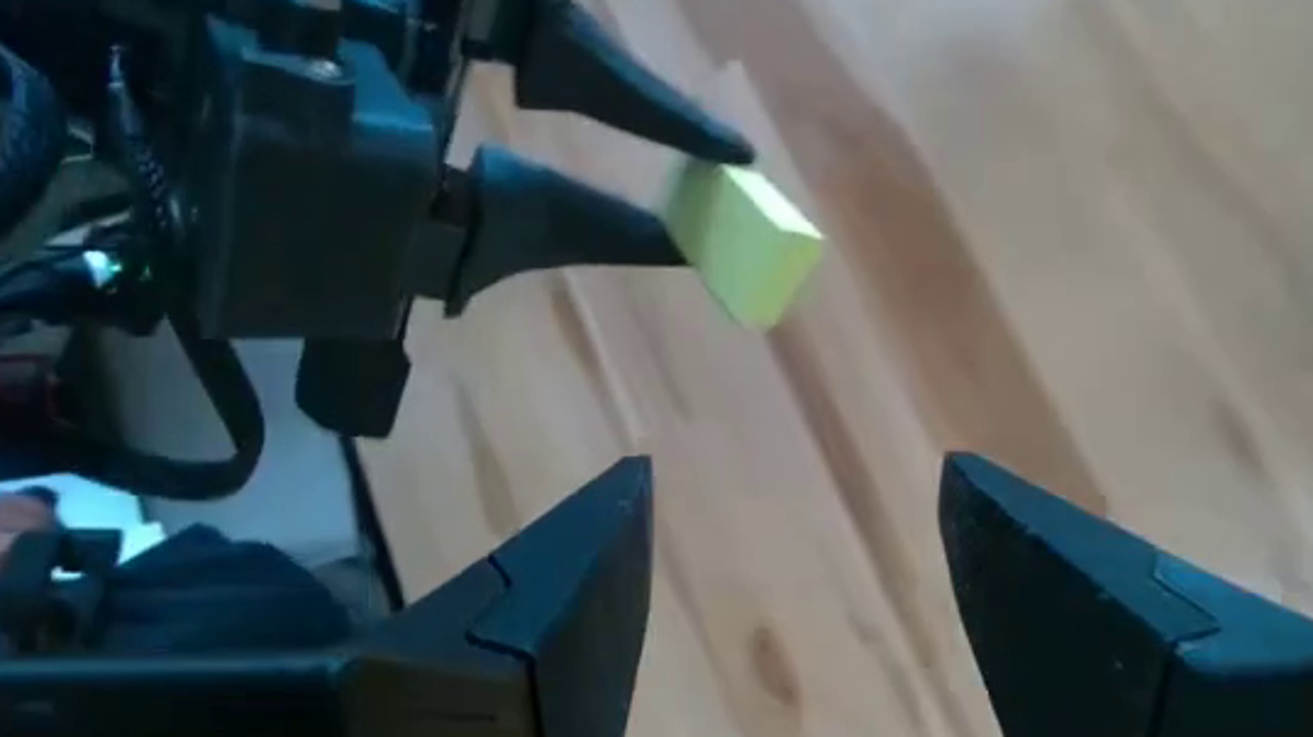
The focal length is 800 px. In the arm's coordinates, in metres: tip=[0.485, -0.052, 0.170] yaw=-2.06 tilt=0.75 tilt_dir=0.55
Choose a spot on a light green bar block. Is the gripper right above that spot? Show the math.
Light green bar block: at (750, 240)
Going straight down, the gripper lands at: (1114, 413)
Offset right in the image ≈ -0.071 m
Offset up in the image ≈ 0.049 m
Image right, in the arm's axes = (cos(yaw), sin(yaw)) = (cos(-2.06), sin(-2.06)) = (-0.470, -0.883)
Image up, in the arm's axes = (-sin(yaw), cos(yaw)) = (0.883, -0.470)
Move = offset right · image right + offset up · image up = -0.071 · (-0.470, -0.883) + 0.049 · (0.883, -0.470) = (0.077, 0.040) m
New position = tip + move = (0.485, -0.052) + (0.077, 0.040) = (0.562, -0.012) m
Distance to move = √(0.077² + 0.040²) = 0.087 m
Lined up (within 0.02 m)? 0.087 ≥ 0.02, so no
